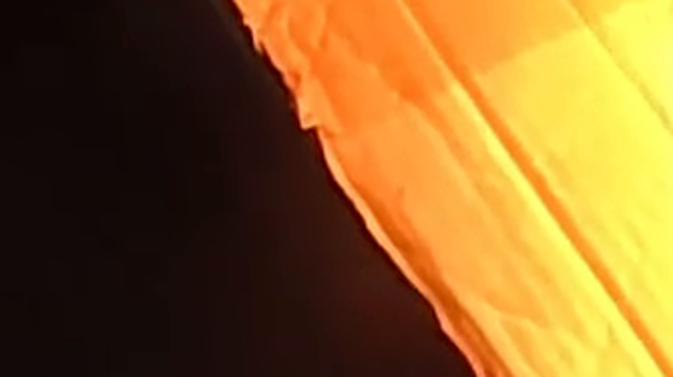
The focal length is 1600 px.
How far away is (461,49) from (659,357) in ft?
0.311

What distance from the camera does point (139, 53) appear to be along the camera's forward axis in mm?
689

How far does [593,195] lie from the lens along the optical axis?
38.6 cm

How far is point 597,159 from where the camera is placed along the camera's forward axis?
391 mm

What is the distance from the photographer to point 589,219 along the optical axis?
0.384m

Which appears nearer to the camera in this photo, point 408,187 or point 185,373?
point 408,187

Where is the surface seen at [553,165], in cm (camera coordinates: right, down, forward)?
(5.3, -0.6, 39.1)

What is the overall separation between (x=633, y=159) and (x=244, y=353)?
341 millimetres

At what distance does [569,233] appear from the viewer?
1.256 feet

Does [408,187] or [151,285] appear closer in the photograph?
[408,187]

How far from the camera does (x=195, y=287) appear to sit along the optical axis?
69.3 centimetres

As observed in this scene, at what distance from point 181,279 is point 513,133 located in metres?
0.319

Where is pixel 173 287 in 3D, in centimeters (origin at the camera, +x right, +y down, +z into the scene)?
(-6.9, 4.3, 68.7)

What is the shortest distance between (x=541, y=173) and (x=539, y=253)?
0.021 meters

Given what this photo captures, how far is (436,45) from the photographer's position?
407 millimetres

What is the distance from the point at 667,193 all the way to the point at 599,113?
2.7cm

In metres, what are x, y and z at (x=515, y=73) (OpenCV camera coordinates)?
(0.045, -0.029, 0.402)

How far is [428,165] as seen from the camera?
0.395m

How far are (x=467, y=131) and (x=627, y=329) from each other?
0.213ft

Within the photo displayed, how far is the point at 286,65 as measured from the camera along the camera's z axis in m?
0.400
